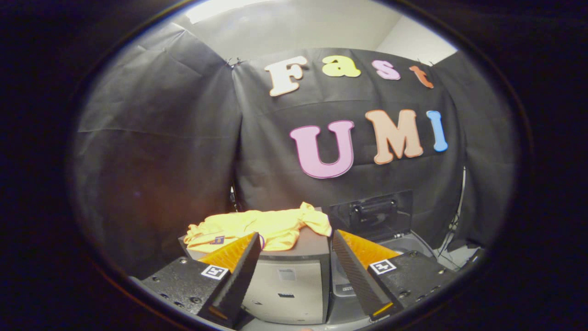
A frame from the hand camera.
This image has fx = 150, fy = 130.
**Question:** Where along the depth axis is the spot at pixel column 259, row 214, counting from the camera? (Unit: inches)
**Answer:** It's 19.9 in away.

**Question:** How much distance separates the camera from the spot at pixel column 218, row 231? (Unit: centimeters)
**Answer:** 35.4 cm from the camera.

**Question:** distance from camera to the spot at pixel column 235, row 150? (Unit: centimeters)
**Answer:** About 70.2 cm.

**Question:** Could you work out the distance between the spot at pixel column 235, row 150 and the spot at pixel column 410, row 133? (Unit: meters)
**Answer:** Close to 0.924 m.

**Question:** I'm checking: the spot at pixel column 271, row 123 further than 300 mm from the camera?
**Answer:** yes

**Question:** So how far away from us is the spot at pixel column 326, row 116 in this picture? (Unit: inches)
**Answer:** I'd say 27.0 in.

